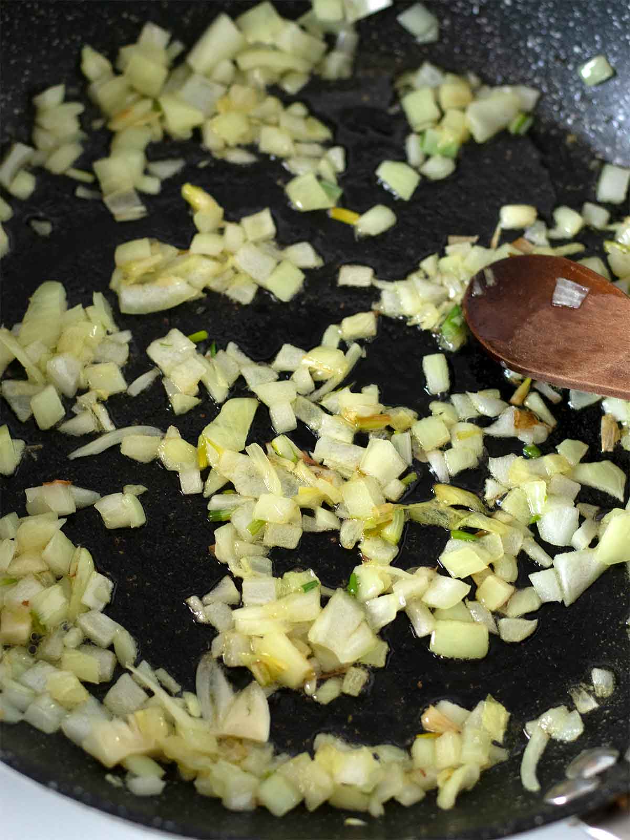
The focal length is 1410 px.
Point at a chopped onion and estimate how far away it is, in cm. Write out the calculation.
Location: (113, 440)
Endpoints: (68, 455), (160, 429)
Apparent size = sqrt((160 - 68)**2 + (455 - 429)**2) = 96 px
True size ~ 2.6 cm
Depth = focal length * true size / apparent size = 1410 * 2.6 / 96 = 38.2 cm
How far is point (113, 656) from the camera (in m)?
0.350
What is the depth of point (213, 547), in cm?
36.5
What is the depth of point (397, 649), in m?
0.356
